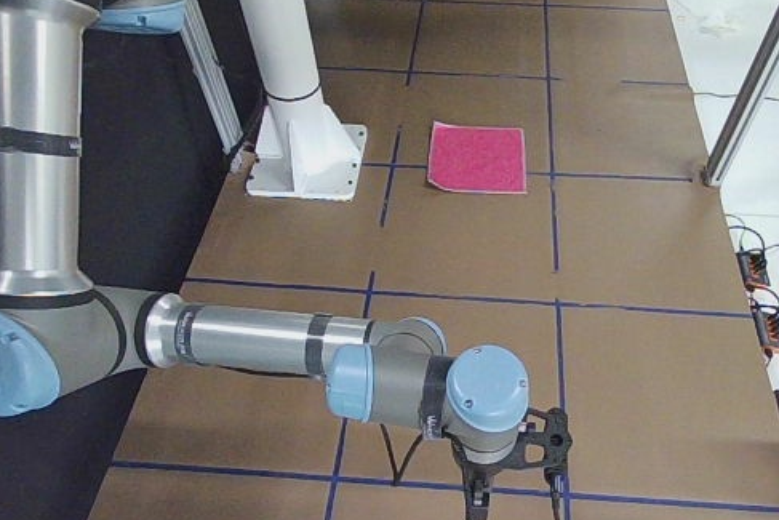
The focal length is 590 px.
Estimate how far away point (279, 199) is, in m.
1.407
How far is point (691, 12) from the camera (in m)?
2.096
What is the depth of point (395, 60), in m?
1.752
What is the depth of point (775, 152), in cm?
167.3
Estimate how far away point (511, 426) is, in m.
0.555
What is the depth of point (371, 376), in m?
0.560
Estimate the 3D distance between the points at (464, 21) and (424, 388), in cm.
164.8
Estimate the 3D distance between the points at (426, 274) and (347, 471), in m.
0.455
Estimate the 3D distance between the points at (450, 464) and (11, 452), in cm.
69.3
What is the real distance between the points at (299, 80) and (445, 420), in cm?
95.2
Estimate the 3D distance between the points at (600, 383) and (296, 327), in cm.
64.7
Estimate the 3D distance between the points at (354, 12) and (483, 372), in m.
1.722
